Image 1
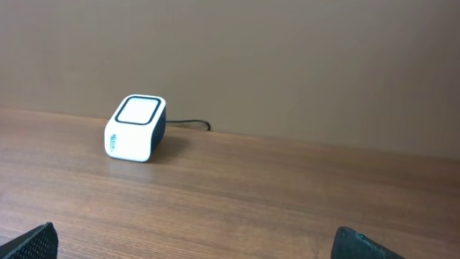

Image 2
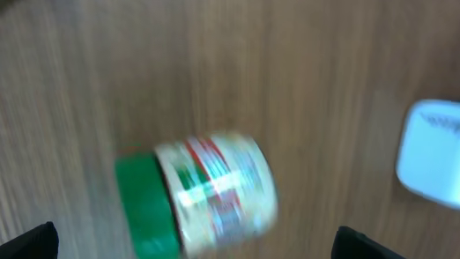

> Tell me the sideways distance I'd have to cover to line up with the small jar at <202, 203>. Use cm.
0.4cm right.
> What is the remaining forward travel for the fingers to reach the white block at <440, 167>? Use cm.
Around 14.6cm.
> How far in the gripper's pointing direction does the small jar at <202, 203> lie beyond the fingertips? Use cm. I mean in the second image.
Around 5.1cm.
